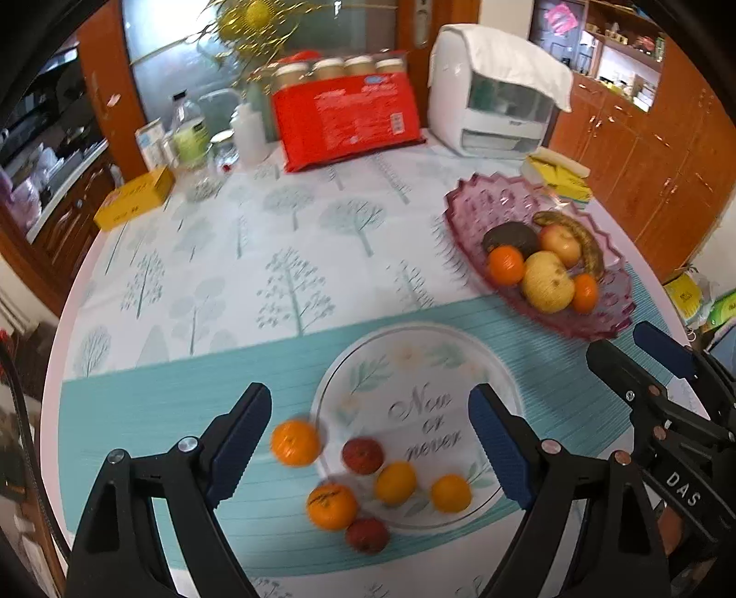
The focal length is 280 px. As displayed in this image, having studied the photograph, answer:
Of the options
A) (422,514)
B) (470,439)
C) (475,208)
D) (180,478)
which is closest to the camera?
(180,478)

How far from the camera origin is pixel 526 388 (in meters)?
0.25

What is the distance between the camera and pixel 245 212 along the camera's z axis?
392 millimetres

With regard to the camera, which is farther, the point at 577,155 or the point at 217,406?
the point at 577,155

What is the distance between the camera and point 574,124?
4.194 ft

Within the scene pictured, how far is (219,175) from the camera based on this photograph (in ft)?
1.44

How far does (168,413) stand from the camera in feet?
0.75

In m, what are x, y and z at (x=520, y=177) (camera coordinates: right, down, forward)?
(0.232, -0.203, 0.346)

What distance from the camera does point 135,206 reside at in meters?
0.40

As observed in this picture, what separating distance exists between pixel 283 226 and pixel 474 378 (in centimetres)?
31.1

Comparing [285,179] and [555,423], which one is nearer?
[555,423]

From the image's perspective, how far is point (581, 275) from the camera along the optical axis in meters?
0.26

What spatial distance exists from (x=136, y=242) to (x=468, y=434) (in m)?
0.57

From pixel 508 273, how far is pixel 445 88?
42.7cm

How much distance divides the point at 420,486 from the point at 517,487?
172 mm

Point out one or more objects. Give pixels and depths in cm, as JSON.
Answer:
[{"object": "desk", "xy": [275, 285], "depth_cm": 31.5}]

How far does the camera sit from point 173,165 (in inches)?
17.40

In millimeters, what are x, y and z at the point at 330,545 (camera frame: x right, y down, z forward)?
(-30, 194, 175)
